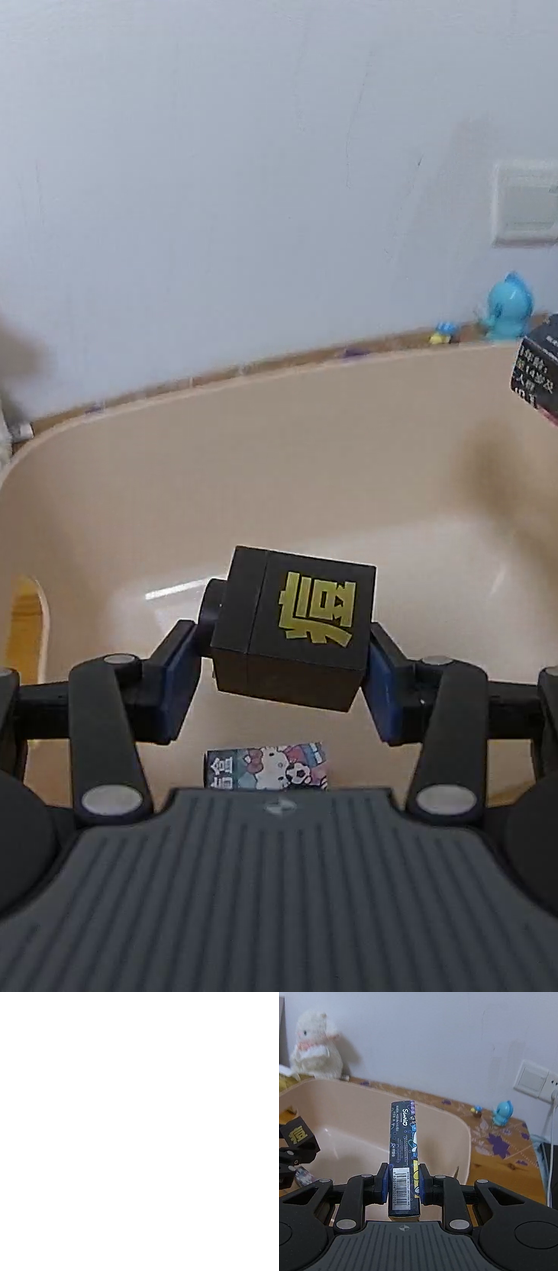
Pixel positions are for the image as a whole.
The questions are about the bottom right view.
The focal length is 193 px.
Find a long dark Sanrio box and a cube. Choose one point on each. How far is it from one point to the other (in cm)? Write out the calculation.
Long dark Sanrio box: pixel (404, 1149), depth ~ 14.2 cm
Cube: pixel (298, 1140), depth ~ 18.7 cm
Offset in the image plane ~ 11.6 cm
Depth offset = 18.7 - 14.2 = 4.5 cm
Straight-line distance = sqrt(offset in the image plane**2 + depth offset**2) = sqrt(11.6**2 + 4.5**2) = 12.4 cm
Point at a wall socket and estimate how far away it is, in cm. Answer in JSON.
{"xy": [539, 1081], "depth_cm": 43.2}
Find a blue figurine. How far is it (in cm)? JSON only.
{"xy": [504, 1112], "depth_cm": 44.8}
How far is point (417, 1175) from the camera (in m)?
0.13
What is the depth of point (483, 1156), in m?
0.38
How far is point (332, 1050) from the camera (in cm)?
48.6
